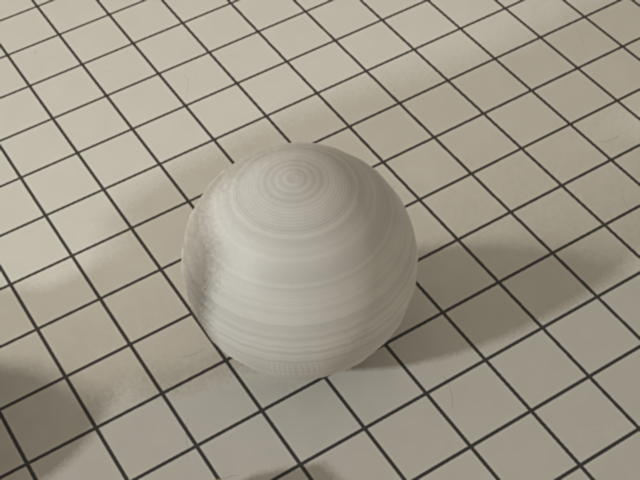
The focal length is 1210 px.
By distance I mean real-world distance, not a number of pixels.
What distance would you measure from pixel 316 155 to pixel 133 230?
0.096 m

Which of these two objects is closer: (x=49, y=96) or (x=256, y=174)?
(x=256, y=174)

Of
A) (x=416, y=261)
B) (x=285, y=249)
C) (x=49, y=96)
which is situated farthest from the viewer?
(x=49, y=96)

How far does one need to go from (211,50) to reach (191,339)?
0.136 meters

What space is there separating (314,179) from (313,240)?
0.018m

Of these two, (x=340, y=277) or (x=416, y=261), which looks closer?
(x=340, y=277)

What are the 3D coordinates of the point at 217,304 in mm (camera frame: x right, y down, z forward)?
(-27, 17, 320)

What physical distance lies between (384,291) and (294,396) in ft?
0.171

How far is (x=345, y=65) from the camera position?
449mm

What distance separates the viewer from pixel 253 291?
312 millimetres

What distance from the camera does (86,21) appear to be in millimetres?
473

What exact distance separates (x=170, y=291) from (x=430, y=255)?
0.083 meters

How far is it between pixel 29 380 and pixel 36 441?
0.022 meters

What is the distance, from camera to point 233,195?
0.320 metres

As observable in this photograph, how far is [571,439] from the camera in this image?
339mm

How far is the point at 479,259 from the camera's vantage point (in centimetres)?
38.4

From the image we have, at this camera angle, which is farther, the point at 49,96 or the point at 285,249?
the point at 49,96

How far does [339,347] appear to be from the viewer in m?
0.321

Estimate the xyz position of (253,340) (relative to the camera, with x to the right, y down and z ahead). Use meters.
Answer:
(-0.018, 0.027, 0.320)

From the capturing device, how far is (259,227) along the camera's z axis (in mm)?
312

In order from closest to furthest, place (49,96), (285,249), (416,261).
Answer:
(285,249), (416,261), (49,96)

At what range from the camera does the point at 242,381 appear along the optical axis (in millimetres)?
357

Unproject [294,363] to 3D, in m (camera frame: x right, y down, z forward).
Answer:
(-0.007, 0.033, 0.323)
